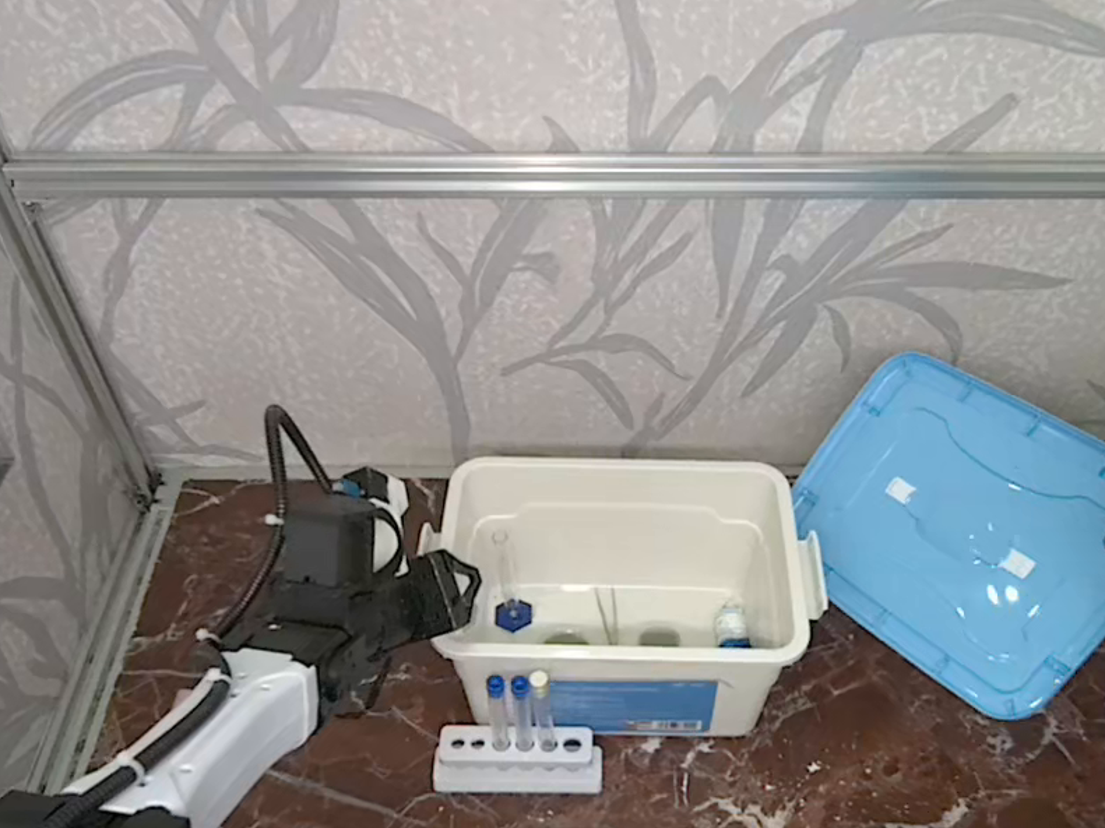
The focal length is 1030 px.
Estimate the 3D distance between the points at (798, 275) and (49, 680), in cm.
90.5
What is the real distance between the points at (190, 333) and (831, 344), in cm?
71.4
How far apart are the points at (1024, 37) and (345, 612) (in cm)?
76.3
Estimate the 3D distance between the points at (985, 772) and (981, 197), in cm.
56.9
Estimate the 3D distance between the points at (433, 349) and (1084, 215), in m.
0.693
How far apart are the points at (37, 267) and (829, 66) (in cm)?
78.5
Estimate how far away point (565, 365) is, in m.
1.174
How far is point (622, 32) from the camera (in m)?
0.897
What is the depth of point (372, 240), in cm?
104.7
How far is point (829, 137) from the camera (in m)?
0.972
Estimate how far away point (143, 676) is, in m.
1.072
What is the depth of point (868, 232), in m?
1.050
